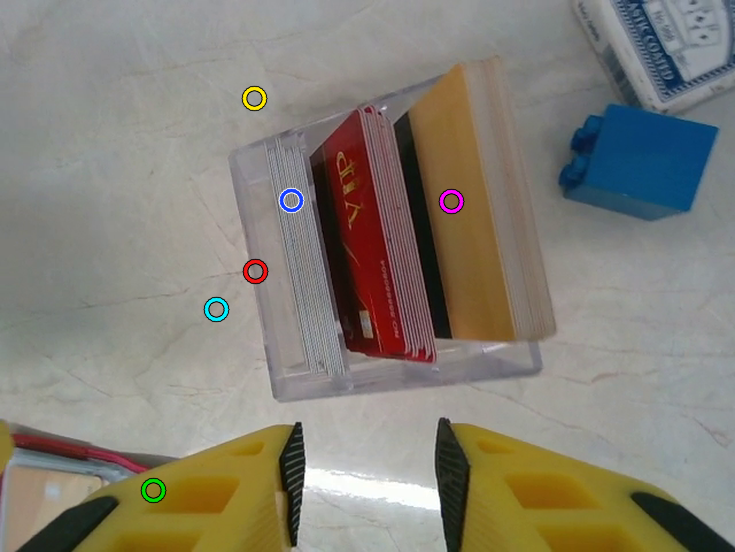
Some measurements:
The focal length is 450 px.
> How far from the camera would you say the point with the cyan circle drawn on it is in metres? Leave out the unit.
0.234
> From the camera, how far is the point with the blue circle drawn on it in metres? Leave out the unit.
0.165
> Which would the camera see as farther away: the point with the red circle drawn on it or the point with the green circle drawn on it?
point with the red circle drawn on it
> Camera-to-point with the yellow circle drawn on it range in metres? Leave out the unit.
0.228
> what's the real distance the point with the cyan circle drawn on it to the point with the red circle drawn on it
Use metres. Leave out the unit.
0.029
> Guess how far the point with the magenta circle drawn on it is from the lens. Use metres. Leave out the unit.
0.151
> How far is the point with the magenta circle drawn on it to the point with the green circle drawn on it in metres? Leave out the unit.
0.119
